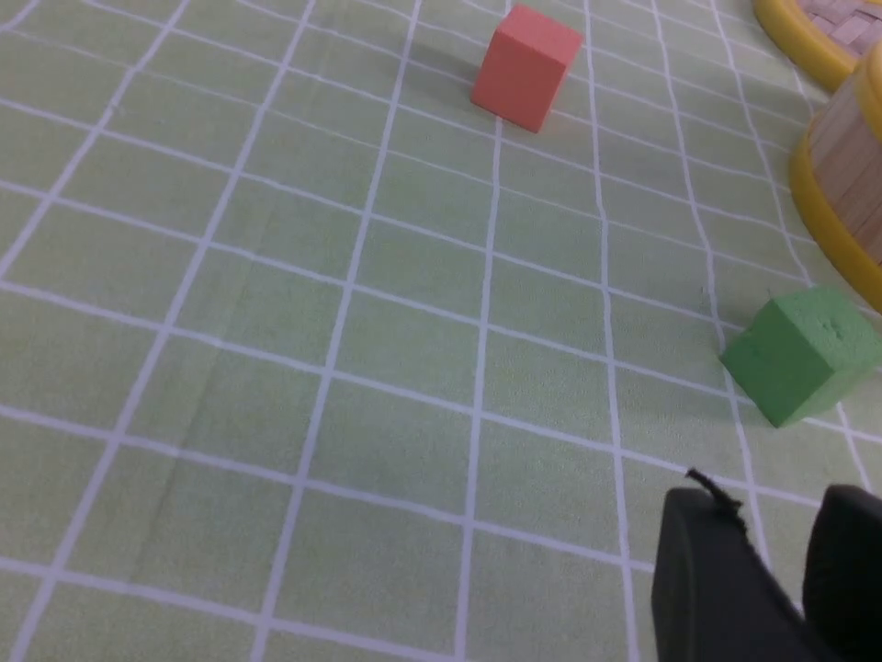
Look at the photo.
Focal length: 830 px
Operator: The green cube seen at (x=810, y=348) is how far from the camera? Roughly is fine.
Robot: 28 cm
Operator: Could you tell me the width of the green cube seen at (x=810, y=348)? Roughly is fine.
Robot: 5 cm
